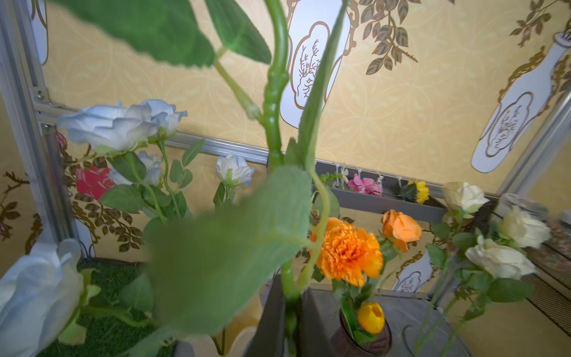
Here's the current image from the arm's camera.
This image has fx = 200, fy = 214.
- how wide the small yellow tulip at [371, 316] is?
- Around 0.036 m
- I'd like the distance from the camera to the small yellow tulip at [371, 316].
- Around 0.267 m
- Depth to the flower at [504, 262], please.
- Around 0.321 m
